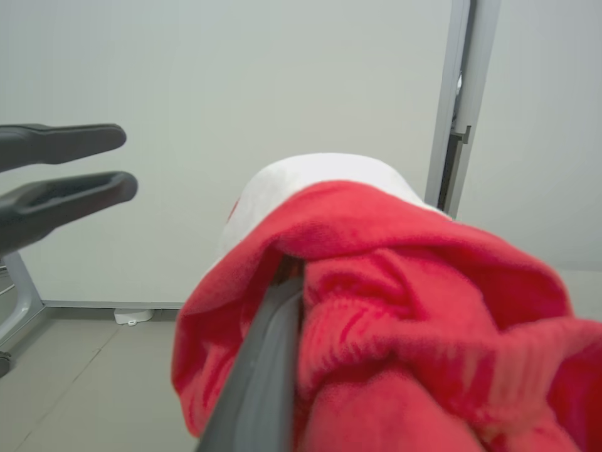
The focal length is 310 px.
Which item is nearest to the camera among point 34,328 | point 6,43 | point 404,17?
point 404,17

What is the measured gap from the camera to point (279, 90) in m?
0.571

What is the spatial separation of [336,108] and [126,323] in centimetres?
79.1

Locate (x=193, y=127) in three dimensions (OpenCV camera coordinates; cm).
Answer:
(-21.1, -19.4, 61.1)

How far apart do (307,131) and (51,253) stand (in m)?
0.696

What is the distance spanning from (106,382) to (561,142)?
1098 mm

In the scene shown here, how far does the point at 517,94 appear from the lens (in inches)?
21.34

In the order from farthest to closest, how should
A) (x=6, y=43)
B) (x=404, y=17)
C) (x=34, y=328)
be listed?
(x=34, y=328)
(x=6, y=43)
(x=404, y=17)

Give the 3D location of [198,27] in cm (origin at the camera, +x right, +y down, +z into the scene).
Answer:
(-17.9, -34.6, 53.4)

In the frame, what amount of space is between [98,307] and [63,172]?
1.260ft

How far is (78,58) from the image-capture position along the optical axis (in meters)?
0.569

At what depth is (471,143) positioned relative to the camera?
58.8 cm

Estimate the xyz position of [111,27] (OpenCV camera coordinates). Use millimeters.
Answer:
(-335, -351, 543)

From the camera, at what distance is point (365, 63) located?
541 mm

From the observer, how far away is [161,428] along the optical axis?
0.601 meters

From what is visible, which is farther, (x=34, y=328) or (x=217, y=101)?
(x=34, y=328)

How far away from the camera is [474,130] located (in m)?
0.577

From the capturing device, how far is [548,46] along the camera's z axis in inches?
19.76

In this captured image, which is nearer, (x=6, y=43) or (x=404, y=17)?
(x=404, y=17)

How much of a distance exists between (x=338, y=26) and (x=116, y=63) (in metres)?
0.410

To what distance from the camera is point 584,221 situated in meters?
0.644

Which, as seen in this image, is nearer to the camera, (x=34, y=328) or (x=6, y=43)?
(x=6, y=43)

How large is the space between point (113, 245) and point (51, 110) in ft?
1.013
